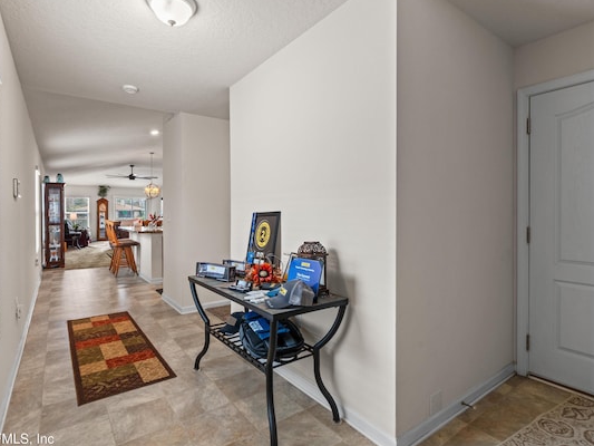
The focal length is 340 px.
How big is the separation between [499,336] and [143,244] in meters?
5.87

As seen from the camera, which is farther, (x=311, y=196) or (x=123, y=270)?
(x=123, y=270)

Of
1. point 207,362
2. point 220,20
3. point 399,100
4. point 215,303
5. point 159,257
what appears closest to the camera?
point 399,100

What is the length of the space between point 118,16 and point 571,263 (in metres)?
3.43

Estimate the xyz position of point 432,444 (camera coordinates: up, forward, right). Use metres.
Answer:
(-1.18, 1.85, 0.72)

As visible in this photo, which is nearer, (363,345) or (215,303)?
(363,345)

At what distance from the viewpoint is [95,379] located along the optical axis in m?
2.53

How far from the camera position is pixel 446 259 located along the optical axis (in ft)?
6.75

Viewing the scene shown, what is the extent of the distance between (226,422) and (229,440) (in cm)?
17

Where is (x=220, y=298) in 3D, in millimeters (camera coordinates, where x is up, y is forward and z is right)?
(-1002, 4524, -1030)

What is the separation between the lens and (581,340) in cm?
240

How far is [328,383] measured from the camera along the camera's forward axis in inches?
86.1

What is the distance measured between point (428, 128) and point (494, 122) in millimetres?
837

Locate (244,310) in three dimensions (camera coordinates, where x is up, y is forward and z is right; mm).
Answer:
(-782, 3041, -472)

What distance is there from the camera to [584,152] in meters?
2.35

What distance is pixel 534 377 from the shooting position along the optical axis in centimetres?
259

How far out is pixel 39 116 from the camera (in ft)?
14.8

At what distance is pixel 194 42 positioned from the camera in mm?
2462

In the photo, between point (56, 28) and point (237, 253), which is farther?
point (237, 253)

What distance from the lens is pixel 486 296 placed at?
238cm

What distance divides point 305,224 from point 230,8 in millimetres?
1426

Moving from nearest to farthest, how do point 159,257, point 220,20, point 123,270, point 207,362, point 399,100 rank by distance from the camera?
point 399,100 < point 220,20 < point 207,362 < point 159,257 < point 123,270

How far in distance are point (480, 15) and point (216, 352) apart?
3.20 metres
